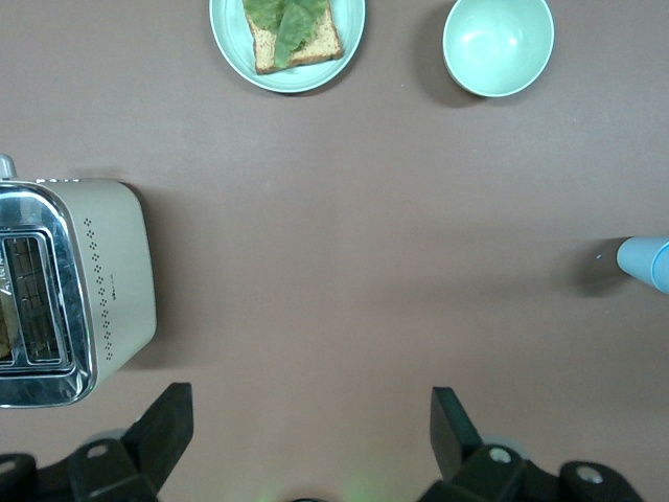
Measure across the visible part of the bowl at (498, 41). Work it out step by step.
Real span ≈ 13.1 cm
Edges: (443, 48), (551, 48)
Apparent span = 551 - 443 = 108 px
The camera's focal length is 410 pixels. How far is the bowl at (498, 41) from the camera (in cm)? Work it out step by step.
Distance from the camera = focal length · real span / apparent span = 410 · 13.1 / 108 = 49.7 cm
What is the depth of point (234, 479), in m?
0.669
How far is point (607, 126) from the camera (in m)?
0.562
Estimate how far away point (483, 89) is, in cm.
53.1
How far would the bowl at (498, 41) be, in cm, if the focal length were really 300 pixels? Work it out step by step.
Distance from the camera = focal length · real span / apparent span = 300 · 13.1 / 108 = 36.4 cm
